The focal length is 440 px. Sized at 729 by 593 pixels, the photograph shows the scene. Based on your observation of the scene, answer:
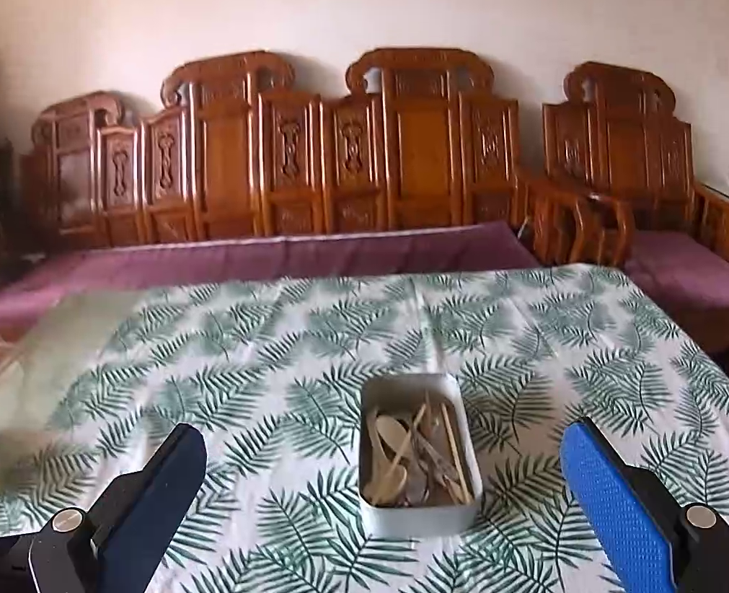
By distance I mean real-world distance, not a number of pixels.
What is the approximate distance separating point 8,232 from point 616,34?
8.386 feet

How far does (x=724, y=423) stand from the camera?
1.527 feet

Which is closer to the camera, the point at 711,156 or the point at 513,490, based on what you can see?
the point at 513,490

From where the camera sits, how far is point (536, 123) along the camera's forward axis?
4.828 ft

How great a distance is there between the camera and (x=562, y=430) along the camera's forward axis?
51.3 cm

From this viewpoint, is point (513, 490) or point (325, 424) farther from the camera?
point (325, 424)

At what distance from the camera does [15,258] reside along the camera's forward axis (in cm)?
141.7

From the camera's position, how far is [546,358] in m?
0.649

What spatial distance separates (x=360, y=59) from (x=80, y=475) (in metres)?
1.442

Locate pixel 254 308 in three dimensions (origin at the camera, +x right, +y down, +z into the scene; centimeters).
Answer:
(-21.2, 2.3, 83.4)

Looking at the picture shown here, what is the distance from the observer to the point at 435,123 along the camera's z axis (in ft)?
4.731

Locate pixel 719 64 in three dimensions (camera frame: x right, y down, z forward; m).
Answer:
(1.543, -1.035, 1.278)

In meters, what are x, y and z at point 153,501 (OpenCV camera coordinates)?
(-0.048, 0.046, 0.085)

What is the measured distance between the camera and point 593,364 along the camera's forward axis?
24.67 inches

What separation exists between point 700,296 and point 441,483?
1047 millimetres

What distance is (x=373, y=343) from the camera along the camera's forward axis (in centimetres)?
71.6

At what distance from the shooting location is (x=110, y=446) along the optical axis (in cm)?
51.0

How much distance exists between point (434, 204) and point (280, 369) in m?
1.024

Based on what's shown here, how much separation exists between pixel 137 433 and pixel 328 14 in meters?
1.439

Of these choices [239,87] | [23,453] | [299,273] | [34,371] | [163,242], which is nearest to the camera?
[23,453]

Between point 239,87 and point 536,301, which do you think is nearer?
point 536,301

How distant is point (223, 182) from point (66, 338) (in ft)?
2.964

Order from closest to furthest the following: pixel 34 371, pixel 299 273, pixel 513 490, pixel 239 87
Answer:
pixel 513 490, pixel 34 371, pixel 299 273, pixel 239 87
